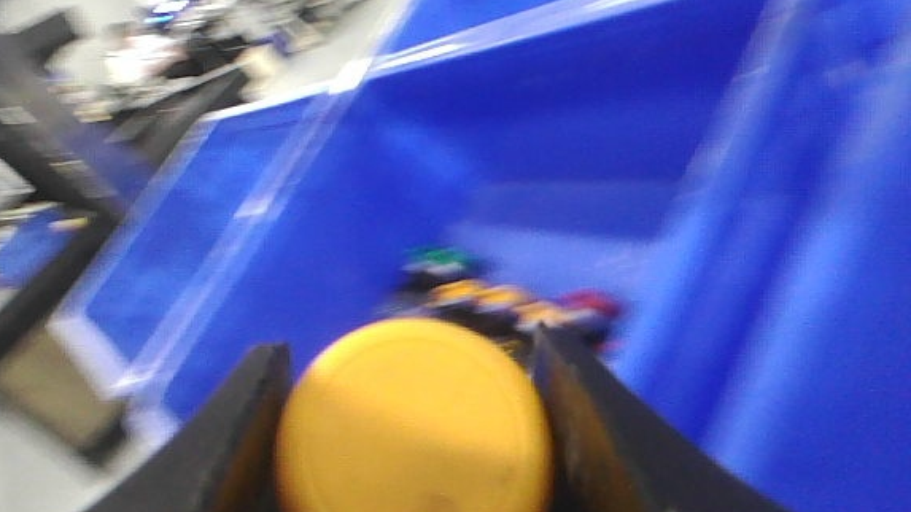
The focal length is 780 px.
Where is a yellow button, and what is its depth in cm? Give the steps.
Position in the image: (414, 466)
Edges: (277, 449), (550, 449)
Size in the image = 550 − 277 = 273 px
Real size ≈ 3.4 cm
Depth = focal length × real size ÷ size in the image = 780 × 3.4 ÷ 273 = 9.7 cm
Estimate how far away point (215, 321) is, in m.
0.616
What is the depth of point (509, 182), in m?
0.654
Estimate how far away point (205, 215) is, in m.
1.129
